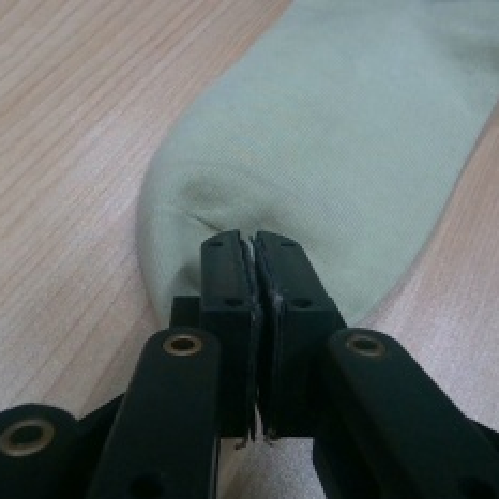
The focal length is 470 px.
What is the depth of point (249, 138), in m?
0.12
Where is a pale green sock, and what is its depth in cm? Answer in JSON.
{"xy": [315, 153], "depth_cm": 11.9}
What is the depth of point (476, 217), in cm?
12.9
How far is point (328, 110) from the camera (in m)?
0.13
